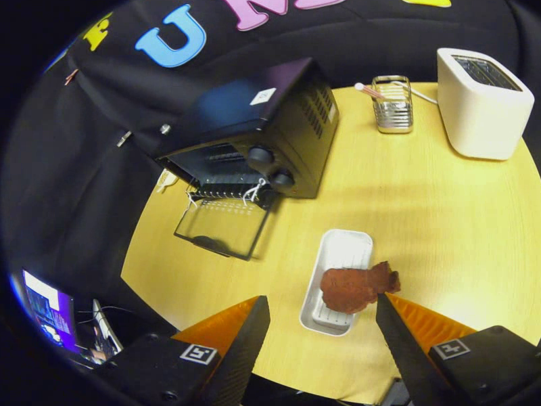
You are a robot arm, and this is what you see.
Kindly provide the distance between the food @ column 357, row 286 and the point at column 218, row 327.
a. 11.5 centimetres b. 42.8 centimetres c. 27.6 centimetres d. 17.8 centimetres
d.
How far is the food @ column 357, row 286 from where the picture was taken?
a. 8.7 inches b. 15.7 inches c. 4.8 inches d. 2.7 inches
a.
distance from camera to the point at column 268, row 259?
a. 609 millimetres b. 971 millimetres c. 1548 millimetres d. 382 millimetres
d.
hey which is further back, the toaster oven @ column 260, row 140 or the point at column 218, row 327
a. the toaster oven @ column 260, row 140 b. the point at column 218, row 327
a.
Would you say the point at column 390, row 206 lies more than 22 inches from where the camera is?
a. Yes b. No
b.
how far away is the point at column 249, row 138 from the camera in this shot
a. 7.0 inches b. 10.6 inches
b.
